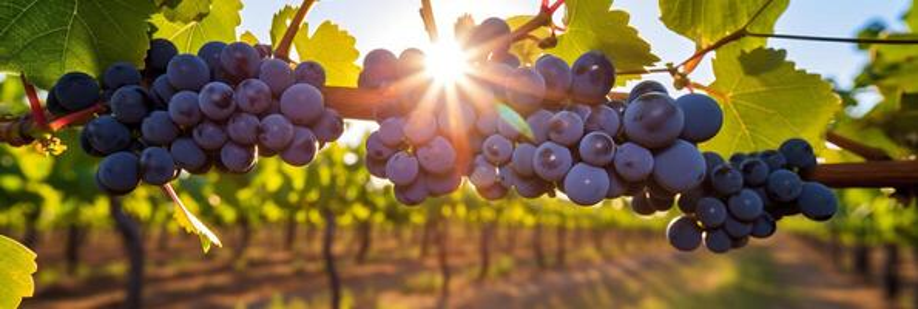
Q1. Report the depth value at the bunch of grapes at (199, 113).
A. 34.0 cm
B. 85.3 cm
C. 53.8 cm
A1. A. 34.0 cm

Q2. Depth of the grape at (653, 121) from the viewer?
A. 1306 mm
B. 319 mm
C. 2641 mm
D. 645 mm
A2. B. 319 mm

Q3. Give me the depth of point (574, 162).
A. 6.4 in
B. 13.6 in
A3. B. 13.6 in

